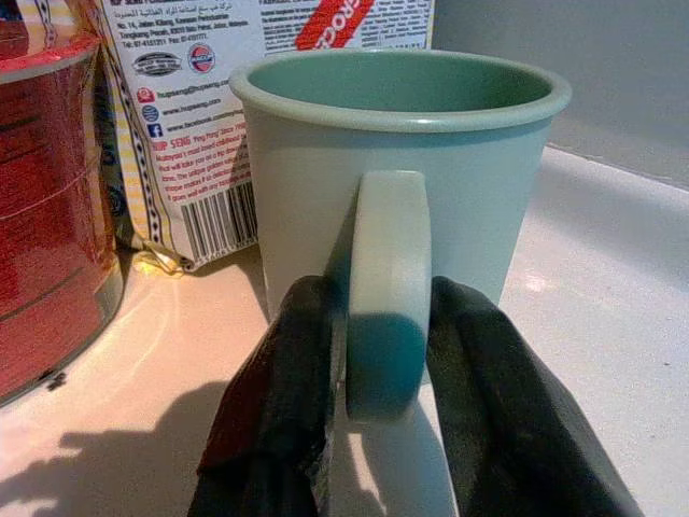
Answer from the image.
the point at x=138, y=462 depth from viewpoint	11.9 centimeters.
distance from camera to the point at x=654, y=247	18.0 centimeters.
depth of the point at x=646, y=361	15.1 centimeters.
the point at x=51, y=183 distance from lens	11.8 centimeters.
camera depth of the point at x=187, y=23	12.4 centimeters.
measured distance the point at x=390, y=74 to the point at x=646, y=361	13.7 centimeters.
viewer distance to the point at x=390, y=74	16.4 centimeters.
